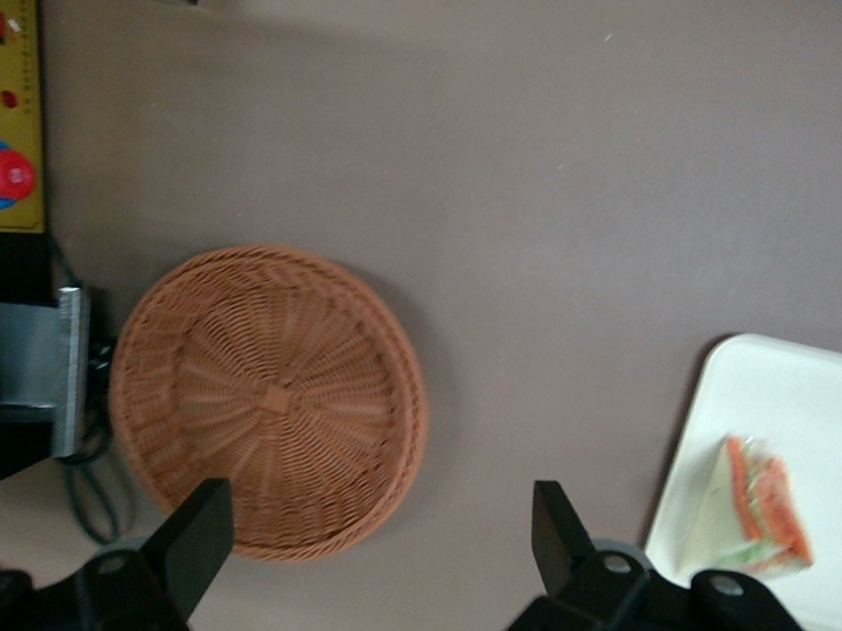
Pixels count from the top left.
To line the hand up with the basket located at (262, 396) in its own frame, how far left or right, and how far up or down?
Left: 14.2 cm and down: 7.2 cm
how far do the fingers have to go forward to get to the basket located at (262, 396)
Approx. 31.9 cm
